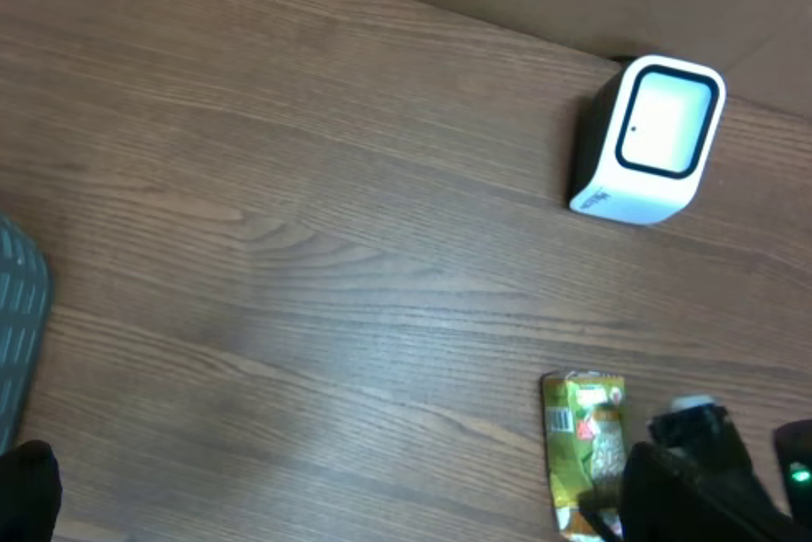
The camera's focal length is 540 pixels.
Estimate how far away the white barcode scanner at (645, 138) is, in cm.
44.1
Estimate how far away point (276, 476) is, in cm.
44.6
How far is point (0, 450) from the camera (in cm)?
39.8
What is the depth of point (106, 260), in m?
0.46
